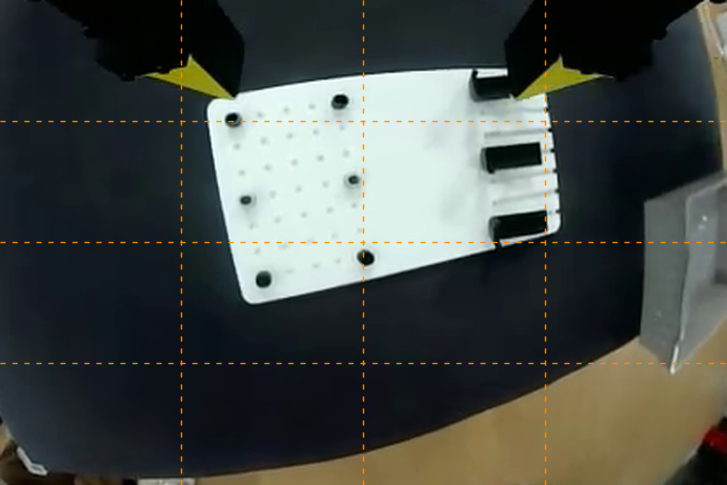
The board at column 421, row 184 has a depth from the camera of 29.2 cm.
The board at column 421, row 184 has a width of 15.9 cm.
